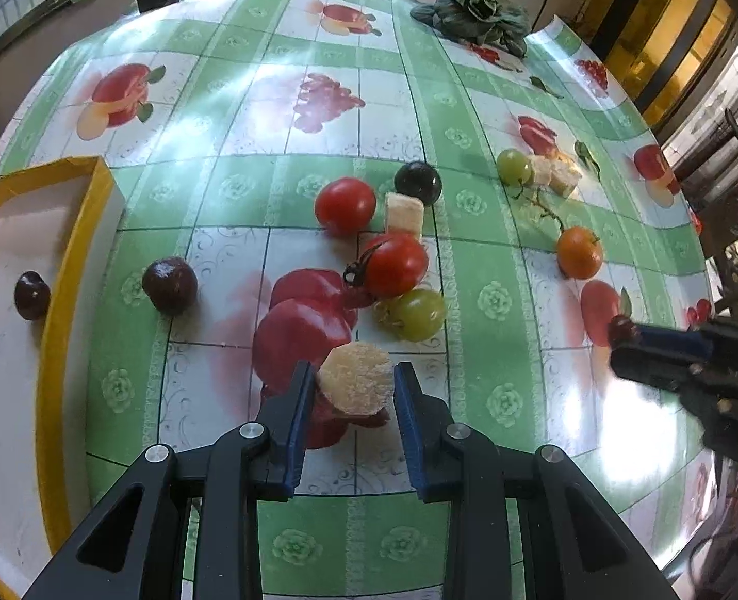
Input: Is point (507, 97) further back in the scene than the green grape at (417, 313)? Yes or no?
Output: yes
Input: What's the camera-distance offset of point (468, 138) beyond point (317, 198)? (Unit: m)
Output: approximately 0.070 m
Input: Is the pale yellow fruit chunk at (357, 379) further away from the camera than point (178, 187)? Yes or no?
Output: no
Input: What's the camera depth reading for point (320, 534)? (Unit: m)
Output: approximately 0.116 m
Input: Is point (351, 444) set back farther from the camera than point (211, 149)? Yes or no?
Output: no
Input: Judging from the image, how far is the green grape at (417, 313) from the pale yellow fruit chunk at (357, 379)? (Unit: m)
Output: approximately 0.044 m
